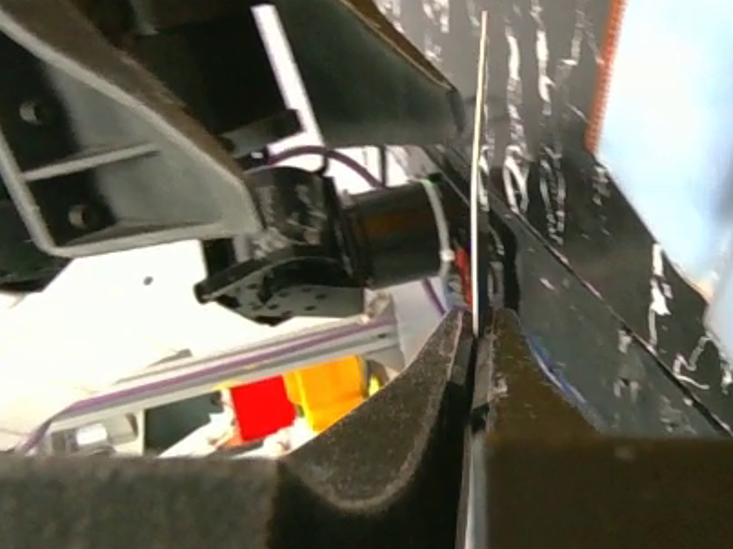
Relative to the camera, the surface at x=166, y=155 sits at a depth of 20.0cm.
From where the picture was taken, the surface at x=568, y=180 is about 31.5cm away.
The actual distance between the surface at x=677, y=360 and the surface at x=502, y=300 is close to 17.5cm.
The surface at x=188, y=66 sits 25.5cm from the camera.
The Euclidean distance from the surface at x=233, y=304 to the surface at x=568, y=180 measures 21.9cm.
